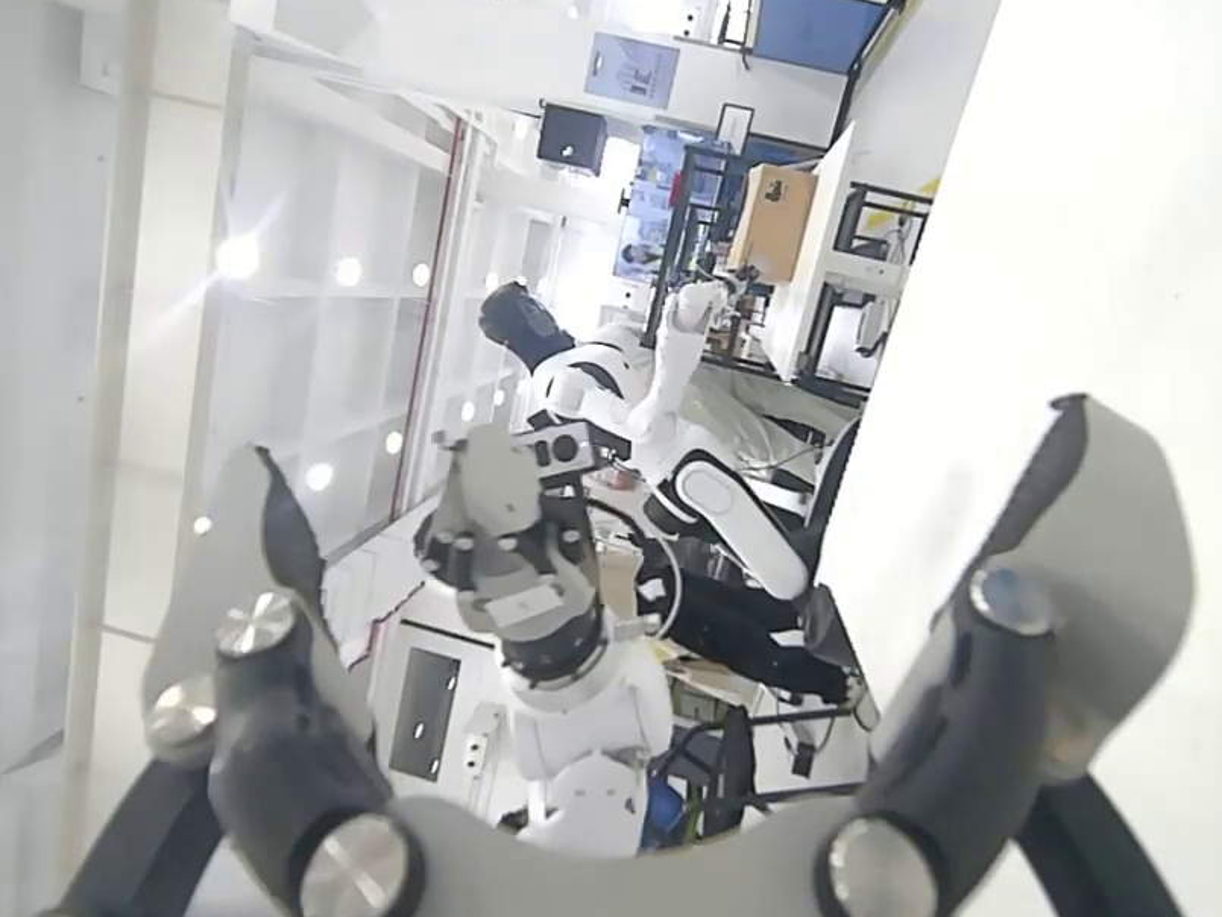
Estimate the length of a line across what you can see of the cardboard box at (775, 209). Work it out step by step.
True size ≈ 27.1 cm
Edge pixels: (759, 276), (786, 167)
Size in the image = √((786 − 759)² + (276 − 167)²) = 112 px
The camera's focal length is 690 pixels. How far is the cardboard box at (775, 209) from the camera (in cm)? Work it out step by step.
Depth = focal length × true size ÷ size in the image = 690 × 27.1 ÷ 112 = 167.0 cm
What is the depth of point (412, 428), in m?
5.274
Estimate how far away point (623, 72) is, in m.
4.450
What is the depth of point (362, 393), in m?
4.787
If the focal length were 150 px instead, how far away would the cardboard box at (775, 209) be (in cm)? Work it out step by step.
Depth = focal length × true size ÷ size in the image = 150 × 27.1 ÷ 112 = 36.3 cm
